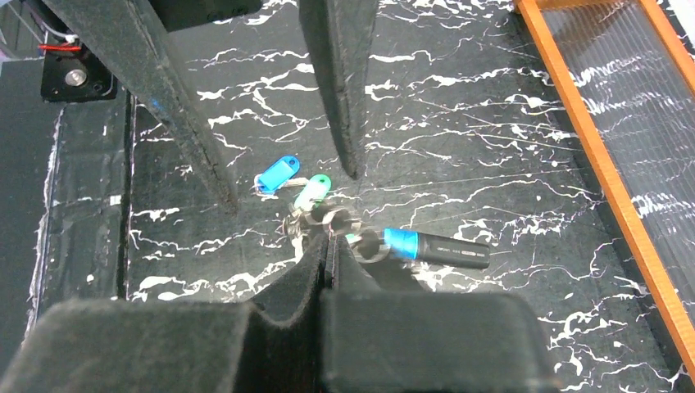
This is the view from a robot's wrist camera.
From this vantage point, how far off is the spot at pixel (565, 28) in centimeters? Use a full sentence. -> The camera's distance to the spot at pixel (565, 28) comes out to 45.6 cm.
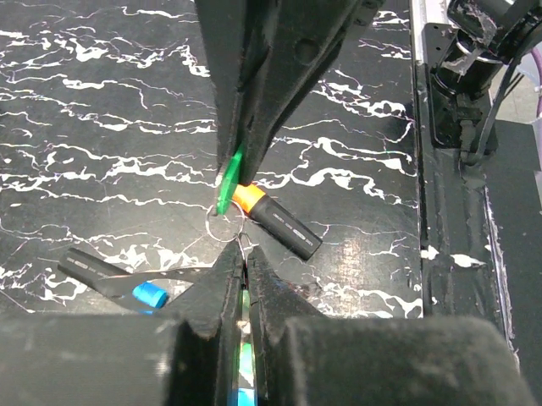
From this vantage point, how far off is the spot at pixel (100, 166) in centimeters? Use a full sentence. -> The camera's distance to the spot at pixel (100, 166) comes out to 38.4 cm.
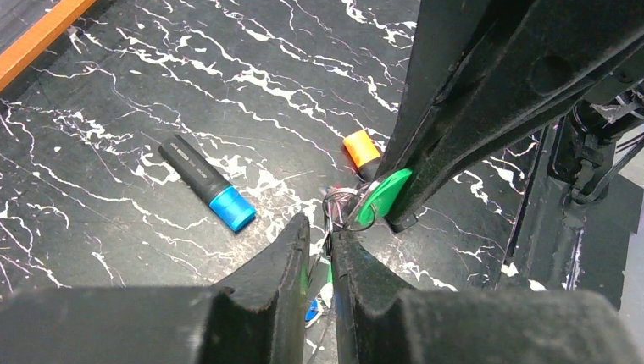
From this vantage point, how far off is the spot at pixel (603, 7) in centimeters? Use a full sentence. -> The camera's distance to the spot at pixel (603, 7) comes out to 6.4 cm.
